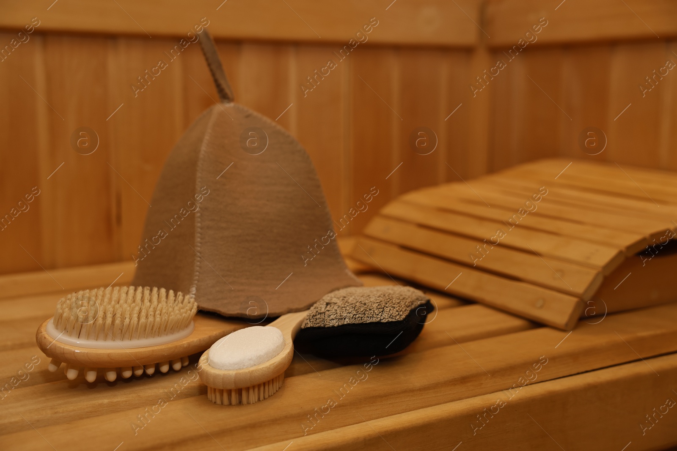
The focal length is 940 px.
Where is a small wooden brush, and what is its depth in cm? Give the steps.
Pixel: (127, 331)
Edge pixels: (35, 337), (246, 323)
Size in the image = √((246 - 35)² + (337 - 323)²) = 211 px
Physical size ≈ 18.3 cm
Distance = focal length × physical size / size in the image = 940 × 18.3 / 211 = 81.5 cm
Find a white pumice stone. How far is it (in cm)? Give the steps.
Pixel: (246, 348)
Edge pixels: (209, 359), (283, 337)
Size in the image = √((283 - 209)² + (359 - 337)²) = 77 px
Physical size ≈ 6.6 cm
Distance = focal length × physical size / size in the image = 940 × 6.6 / 77 = 80.6 cm
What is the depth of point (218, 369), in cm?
78.2
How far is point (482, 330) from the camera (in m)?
0.977
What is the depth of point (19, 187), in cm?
117.1
